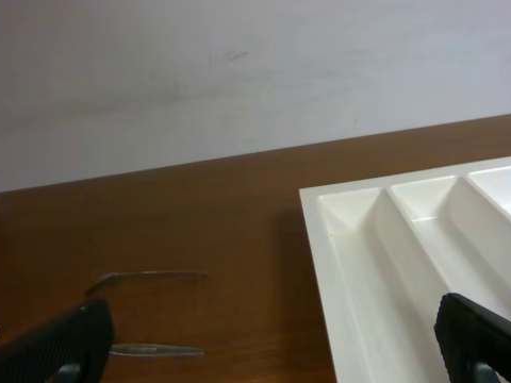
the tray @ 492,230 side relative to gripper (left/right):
Right.
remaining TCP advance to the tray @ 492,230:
212mm.
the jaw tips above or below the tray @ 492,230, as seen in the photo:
Below.
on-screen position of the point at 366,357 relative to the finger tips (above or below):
Below.
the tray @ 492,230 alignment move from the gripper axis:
208mm right / 107mm down.
